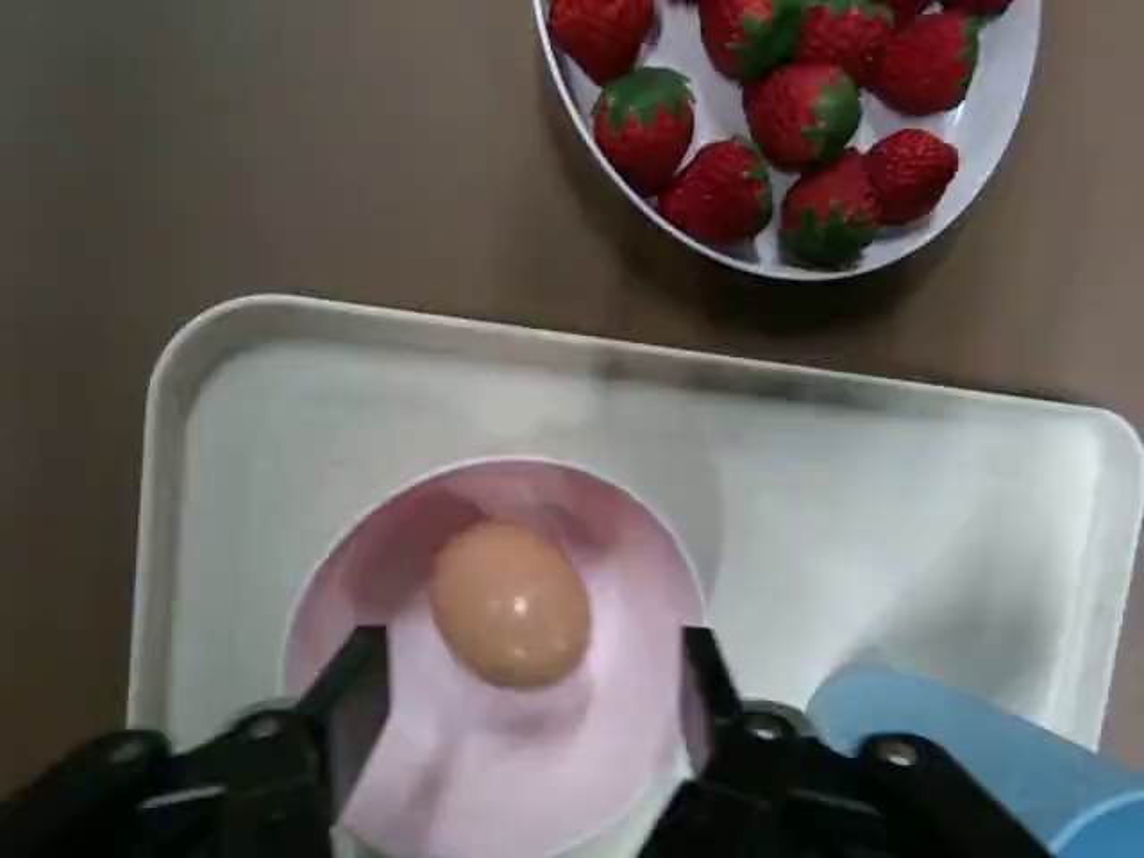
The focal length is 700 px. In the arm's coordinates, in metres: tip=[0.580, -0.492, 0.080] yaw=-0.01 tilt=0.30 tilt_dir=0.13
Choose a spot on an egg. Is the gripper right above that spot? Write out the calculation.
Egg: pixel (510, 603)
Where the gripper would land: (526, 643)
Gap right in the image ≈ -0.004 m
Gap up in the image ≈ 0.010 m
Image right, in the arm's axes = (cos(yaw), sin(yaw)) = (cos(-0.01), sin(-0.01)) = (1.000, -0.010)
Image up, in the arm's axes = (-sin(yaw), cos(yaw)) = (0.010, 1.000)
Move = gap right · image right + gap up · image up = -0.004 · (1.000, -0.010) + 0.010 · (0.010, 1.000) = (-0.004, 0.010) m
New position = tip + move = (0.580, -0.492) + (-0.004, 0.010) = (0.576, -0.482) m
Length of the move = √((-0.004)² + 0.010²) = 0.011 m
Lined up (within 0.02 m)? 0.011 < 0.02, so yes
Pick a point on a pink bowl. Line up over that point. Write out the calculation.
Pink bowl: pixel (599, 753)
Where the gripper would land: (526, 643)
Gap right in the image ≈ 0.034 m
Gap up in the image ≈ -0.059 m
Image right, in the arm's axes = (cos(yaw), sin(yaw)) = (cos(-0.01), sin(-0.01)) = (1.000, -0.010)
Image up, in the arm's axes = (-sin(yaw), cos(yaw)) = (0.010, 1.000)
Move = gap right · image right + gap up · image up = 0.034 · (1.000, -0.010) + (-0.059) · (0.010, 1.000) = (0.033, -0.059) m
New position = tip + move = (0.580, -0.492) + (0.033, -0.059) = (0.613, -0.551) m
Length of the move = √(0.033² + (-0.059)²) = 0.068 m
Already lined up (within 0.02 m)? 0.068 ≥ 0.02, so no
